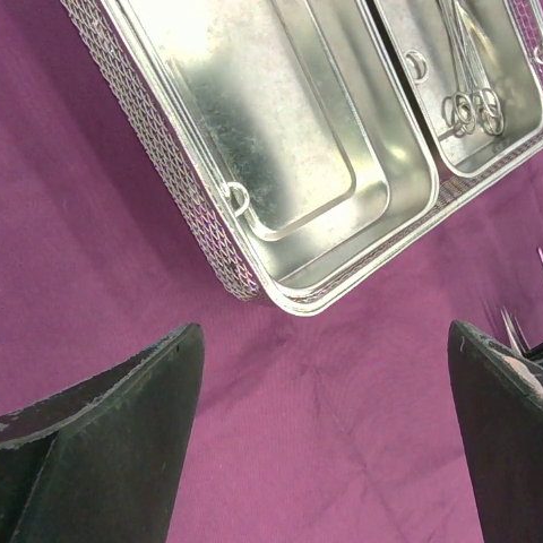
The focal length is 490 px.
Is the TCP nearer the matte purple cloth at <24, 263> or the shiny steel tray at <257, 84>? The matte purple cloth is the closer one.
